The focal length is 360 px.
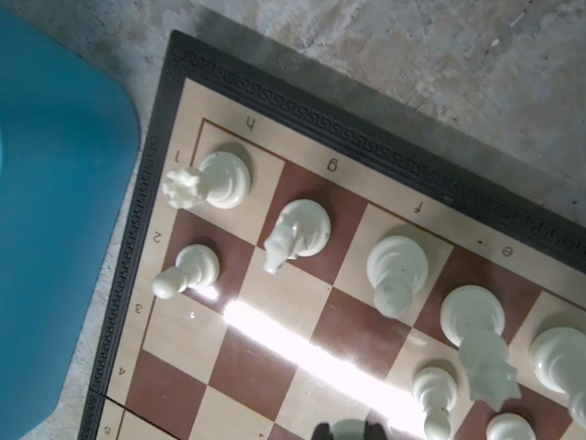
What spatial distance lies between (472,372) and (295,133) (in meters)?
0.09

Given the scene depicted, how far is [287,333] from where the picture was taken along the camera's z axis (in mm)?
137

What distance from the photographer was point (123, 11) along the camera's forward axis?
15.3 cm

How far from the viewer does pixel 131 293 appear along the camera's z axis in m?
0.16

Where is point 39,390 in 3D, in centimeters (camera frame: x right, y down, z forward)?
(-11.5, 7.5, 18.6)

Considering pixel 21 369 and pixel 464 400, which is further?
pixel 21 369

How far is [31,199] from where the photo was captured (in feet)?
0.42

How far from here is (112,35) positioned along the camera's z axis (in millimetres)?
157

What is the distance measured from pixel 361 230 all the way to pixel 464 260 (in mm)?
35

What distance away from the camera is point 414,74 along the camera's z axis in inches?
4.77

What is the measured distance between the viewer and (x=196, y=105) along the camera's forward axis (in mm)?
132

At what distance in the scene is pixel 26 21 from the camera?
6.62 inches

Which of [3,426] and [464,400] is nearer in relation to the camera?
[464,400]

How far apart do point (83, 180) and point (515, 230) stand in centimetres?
14.8

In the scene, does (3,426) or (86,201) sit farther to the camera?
(3,426)

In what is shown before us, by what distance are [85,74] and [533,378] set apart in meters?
0.19

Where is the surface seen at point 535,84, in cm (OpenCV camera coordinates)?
(7.9, -4.1, 10.9)

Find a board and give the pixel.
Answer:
(374,140)
